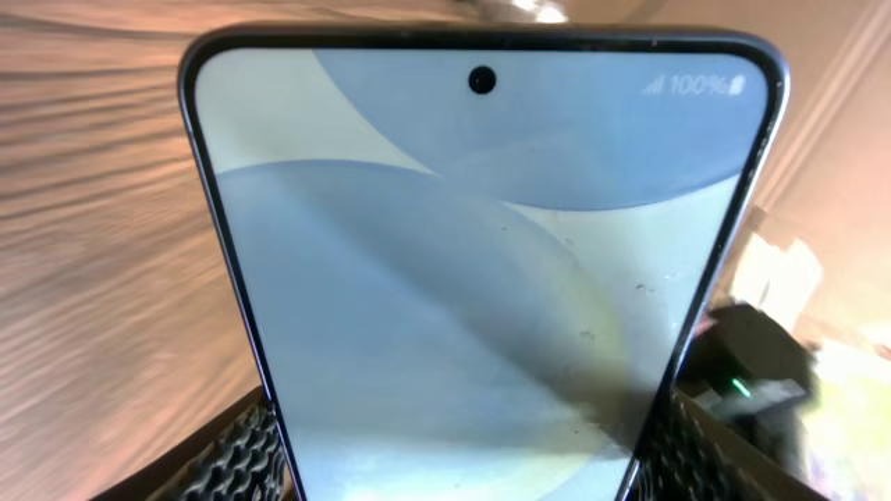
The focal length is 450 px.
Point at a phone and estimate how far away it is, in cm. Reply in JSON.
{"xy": [478, 181], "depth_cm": 6.2}
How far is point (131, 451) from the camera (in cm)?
19.1
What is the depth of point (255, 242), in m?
0.066
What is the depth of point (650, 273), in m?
0.070
